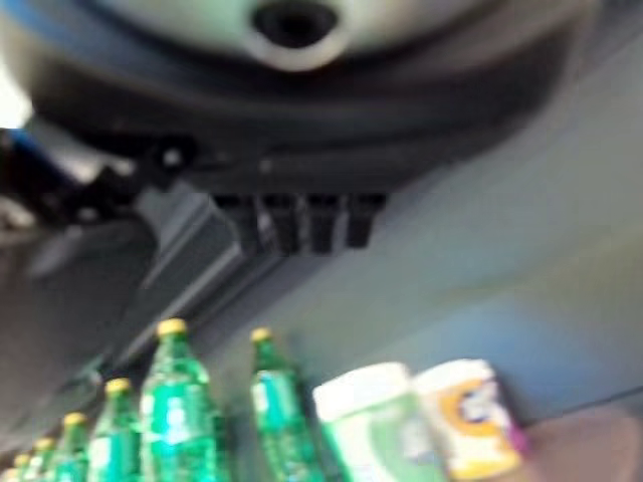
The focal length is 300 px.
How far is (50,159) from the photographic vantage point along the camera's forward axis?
0.061 metres

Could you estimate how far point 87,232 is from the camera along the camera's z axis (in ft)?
0.212

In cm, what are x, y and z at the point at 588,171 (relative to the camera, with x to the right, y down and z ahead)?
(27.2, -8.1, 30.5)

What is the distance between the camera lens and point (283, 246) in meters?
0.130

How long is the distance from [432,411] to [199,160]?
26.5 cm

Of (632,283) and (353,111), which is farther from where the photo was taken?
(632,283)

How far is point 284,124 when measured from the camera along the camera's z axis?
0.170 ft

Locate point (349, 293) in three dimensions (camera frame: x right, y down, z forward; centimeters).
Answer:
(4.6, 6.5, 46.7)

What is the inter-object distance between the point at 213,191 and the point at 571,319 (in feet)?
1.146

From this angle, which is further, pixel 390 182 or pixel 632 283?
pixel 632 283

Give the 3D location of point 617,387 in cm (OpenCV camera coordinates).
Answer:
(25.6, 11.6, 25.6)

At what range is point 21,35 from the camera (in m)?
0.038

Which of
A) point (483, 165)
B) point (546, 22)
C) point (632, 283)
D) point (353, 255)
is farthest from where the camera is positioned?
point (353, 255)

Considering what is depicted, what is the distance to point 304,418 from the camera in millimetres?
429

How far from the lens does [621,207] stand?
0.925 feet

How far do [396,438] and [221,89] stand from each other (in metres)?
0.180

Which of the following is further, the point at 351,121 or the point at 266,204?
the point at 266,204

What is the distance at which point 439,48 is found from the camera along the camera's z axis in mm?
42

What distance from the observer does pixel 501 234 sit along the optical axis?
13.59 inches

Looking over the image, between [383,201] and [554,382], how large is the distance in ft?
1.000

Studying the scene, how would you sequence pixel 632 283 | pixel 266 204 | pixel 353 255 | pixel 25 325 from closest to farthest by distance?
pixel 25 325, pixel 266 204, pixel 632 283, pixel 353 255

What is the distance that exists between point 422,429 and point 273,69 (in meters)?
0.196

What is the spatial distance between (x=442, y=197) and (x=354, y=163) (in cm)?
38.1
